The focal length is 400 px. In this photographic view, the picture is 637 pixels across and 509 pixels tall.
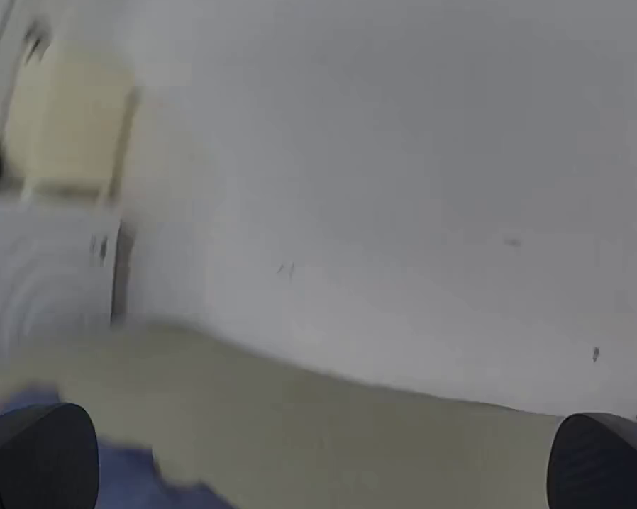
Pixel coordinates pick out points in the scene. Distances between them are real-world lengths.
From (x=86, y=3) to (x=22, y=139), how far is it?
3.383ft

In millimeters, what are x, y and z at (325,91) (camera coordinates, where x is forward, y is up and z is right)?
(1187, 509, 22)

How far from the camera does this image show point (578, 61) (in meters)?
0.947

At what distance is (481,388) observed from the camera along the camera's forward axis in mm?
1083

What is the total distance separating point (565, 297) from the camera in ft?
3.300

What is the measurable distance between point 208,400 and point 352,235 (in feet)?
2.011

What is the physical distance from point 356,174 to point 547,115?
60.0 centimetres

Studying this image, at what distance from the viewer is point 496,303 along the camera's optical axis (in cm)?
106.5

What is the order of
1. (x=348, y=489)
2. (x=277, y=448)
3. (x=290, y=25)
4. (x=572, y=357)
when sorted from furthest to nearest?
(x=290, y=25), (x=572, y=357), (x=277, y=448), (x=348, y=489)

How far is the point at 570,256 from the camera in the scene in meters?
0.997

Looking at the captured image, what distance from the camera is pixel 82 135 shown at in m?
1.169

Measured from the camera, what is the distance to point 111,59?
146.3 cm

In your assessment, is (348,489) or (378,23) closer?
(348,489)

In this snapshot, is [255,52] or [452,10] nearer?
[452,10]

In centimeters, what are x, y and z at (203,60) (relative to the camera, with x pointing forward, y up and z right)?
(131.8, 70.2, -42.4)

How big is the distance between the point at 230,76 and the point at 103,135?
50.1 centimetres

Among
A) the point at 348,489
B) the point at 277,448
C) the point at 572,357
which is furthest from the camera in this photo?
the point at 572,357

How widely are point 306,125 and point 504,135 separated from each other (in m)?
0.600

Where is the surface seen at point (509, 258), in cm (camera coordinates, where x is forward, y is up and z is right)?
(105.0, -1.7, 53.6)

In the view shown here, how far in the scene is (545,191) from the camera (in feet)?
3.314

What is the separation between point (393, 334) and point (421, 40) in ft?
2.936

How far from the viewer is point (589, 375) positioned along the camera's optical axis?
98.5 centimetres

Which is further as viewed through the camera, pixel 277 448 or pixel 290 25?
pixel 290 25
